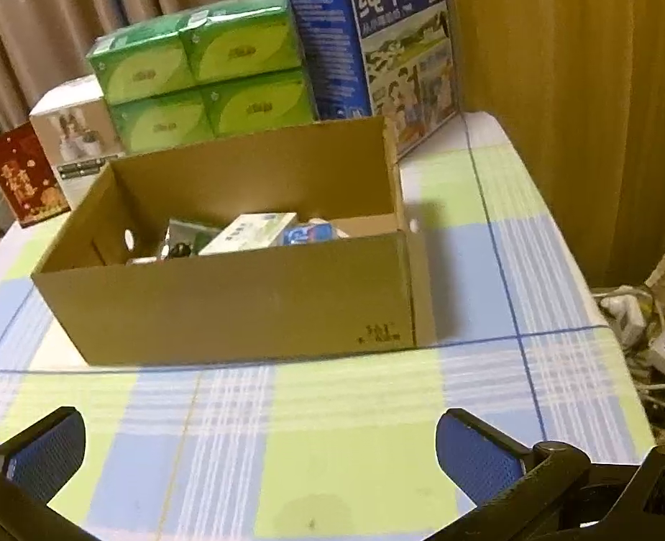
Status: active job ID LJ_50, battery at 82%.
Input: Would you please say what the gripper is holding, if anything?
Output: The gripper isn't holding anything; its jaws are open and empty.
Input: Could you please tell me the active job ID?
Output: LJ_50
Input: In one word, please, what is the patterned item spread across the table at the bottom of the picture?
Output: Tablecloth
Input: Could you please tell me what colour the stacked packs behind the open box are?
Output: The stacked packs are green.
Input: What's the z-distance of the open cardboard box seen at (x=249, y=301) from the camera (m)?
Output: 0.457 metres
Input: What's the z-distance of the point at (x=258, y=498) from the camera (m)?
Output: 0.395 metres
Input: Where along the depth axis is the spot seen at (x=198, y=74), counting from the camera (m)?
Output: 0.646 metres
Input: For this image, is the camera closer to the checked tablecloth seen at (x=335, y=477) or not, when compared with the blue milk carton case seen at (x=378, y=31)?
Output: Yes
